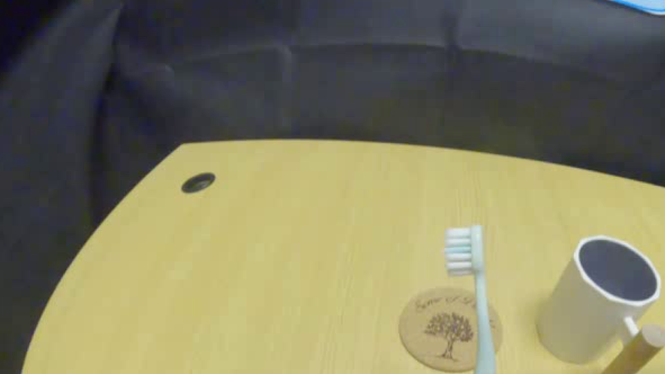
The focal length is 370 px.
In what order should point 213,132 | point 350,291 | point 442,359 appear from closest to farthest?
point 442,359
point 350,291
point 213,132

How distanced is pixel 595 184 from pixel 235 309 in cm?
64.4

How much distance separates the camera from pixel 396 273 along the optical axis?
1.259 feet

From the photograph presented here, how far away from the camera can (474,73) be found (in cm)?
67.0

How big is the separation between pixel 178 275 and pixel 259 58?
0.567 meters

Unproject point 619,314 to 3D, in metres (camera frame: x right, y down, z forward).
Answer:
(0.210, 0.100, 0.188)

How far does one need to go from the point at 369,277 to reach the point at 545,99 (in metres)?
0.564

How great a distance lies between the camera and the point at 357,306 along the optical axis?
341mm

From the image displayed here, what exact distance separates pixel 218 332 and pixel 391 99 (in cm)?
59.8

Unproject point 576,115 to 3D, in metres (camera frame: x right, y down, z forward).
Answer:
(0.478, -0.206, 0.629)

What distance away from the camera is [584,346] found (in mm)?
222

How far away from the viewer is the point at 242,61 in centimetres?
79.2

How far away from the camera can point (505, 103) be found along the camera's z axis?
675 mm

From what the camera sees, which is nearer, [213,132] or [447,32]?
[447,32]

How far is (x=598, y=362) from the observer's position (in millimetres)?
230

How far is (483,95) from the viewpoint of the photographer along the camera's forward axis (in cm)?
68.4

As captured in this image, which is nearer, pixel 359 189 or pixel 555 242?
pixel 555 242

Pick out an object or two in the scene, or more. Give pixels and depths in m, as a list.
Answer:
- wooden desktop [233, 315]: 0.355 m
- white cup [599, 299]: 0.198 m
